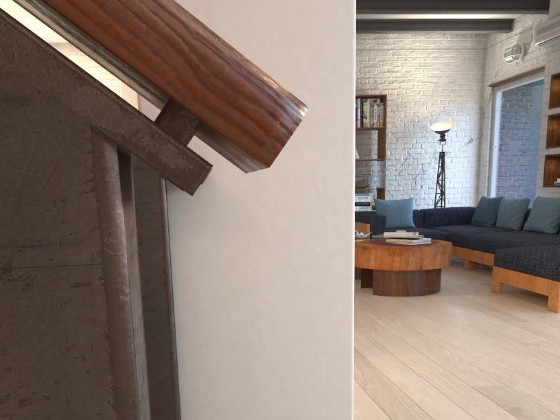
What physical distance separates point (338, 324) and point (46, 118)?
112cm

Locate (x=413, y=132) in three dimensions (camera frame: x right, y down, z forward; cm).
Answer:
(194, -110, 921)

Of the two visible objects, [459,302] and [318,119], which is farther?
[459,302]

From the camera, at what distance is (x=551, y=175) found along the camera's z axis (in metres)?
7.45

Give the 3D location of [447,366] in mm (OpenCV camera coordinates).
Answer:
(935, 860, 3264)

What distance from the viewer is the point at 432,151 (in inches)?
365

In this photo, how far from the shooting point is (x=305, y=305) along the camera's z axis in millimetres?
1318

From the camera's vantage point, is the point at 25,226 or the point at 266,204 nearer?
the point at 25,226

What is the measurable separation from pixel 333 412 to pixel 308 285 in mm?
308

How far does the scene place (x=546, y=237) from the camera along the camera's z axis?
240 inches

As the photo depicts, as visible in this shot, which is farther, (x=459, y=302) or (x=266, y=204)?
(x=459, y=302)

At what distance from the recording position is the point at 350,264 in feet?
4.37

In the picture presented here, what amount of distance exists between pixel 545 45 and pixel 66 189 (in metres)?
7.92

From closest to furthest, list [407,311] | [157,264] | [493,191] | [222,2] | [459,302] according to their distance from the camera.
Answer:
[157,264] < [222,2] < [407,311] < [459,302] < [493,191]

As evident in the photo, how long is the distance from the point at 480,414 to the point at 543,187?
217 inches

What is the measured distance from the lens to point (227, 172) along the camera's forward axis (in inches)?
50.5

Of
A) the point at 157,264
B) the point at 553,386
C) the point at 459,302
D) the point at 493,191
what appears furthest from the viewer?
the point at 493,191

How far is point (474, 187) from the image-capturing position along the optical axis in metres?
9.39

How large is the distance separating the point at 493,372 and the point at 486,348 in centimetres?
51

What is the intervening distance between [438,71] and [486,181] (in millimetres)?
1725

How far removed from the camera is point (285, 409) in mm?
1319

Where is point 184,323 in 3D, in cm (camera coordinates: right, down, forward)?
(-21, 24, 128)

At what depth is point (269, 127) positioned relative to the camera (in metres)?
0.29
